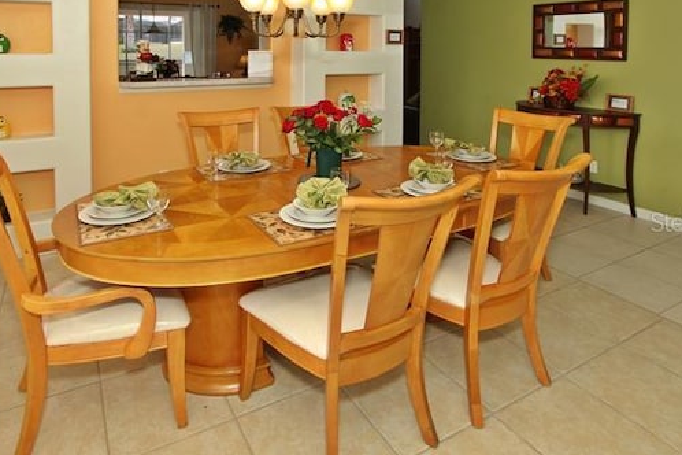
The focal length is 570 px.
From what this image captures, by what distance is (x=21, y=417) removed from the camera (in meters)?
2.08

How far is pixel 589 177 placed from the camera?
4912 mm

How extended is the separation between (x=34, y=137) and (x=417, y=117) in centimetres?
521

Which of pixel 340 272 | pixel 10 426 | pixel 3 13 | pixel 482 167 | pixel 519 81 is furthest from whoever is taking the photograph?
pixel 519 81

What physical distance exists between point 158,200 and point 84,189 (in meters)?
1.98

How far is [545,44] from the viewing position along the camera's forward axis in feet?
17.1

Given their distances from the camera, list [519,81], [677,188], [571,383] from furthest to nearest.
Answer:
[519,81]
[677,188]
[571,383]

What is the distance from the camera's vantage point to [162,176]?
2.60 meters

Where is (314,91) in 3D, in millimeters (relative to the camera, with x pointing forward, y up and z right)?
(4574, 1103, -218)

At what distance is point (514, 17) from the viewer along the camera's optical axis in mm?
5497

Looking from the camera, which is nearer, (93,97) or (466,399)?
(466,399)

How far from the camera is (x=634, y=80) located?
4.59 metres

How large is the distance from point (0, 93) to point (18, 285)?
242 cm

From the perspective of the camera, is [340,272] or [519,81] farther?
[519,81]

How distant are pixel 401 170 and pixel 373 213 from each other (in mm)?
1376

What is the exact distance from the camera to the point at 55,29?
3.40 meters

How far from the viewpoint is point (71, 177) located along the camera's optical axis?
3.64 m

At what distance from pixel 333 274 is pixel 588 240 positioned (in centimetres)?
316

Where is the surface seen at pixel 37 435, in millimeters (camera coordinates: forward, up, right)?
(1899, -701, -1025)

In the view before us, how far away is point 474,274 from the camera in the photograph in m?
1.99

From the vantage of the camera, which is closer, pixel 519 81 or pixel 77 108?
pixel 77 108

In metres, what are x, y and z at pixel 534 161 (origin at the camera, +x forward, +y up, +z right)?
(3.12, 0.36, 1.06)

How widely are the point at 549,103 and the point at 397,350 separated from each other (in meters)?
3.65
